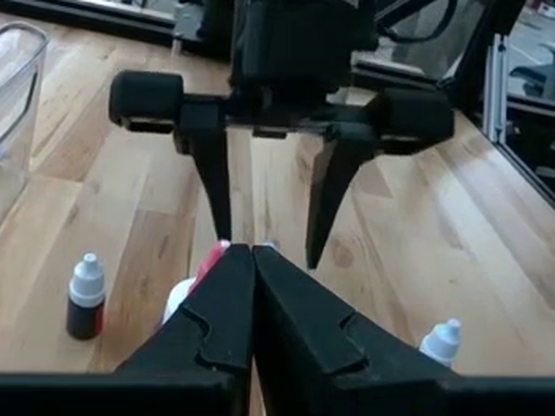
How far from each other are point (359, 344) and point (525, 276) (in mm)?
416

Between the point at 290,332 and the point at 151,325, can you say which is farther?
the point at 151,325

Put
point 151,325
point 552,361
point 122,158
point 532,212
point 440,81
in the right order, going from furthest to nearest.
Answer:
1. point 440,81
2. point 532,212
3. point 122,158
4. point 552,361
5. point 151,325

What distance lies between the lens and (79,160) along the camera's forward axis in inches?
15.68

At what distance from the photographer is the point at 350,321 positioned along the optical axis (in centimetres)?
7.3

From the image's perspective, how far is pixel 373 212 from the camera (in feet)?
1.499

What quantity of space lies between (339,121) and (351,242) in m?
0.137

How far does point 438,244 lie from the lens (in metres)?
0.443

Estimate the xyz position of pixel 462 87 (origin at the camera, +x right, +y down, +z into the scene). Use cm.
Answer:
(26.3, -17.4, 76.8)

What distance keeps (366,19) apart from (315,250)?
0.127 meters

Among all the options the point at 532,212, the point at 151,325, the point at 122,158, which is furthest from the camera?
the point at 532,212

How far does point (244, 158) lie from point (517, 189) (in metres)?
0.307

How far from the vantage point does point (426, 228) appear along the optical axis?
457mm

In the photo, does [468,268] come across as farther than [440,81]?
No

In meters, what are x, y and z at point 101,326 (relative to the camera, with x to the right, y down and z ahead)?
(-0.094, 0.064, 0.268)

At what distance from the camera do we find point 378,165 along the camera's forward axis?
54.2cm

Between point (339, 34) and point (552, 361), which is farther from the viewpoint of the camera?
point (552, 361)

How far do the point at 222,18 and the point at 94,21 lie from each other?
0.181m

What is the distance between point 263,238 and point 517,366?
0.181 metres

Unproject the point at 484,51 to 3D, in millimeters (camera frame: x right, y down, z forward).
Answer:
(287, -220, 746)

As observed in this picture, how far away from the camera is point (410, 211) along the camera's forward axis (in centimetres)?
47.7

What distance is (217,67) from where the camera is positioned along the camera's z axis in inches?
26.51

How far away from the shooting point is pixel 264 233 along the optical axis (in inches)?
15.25
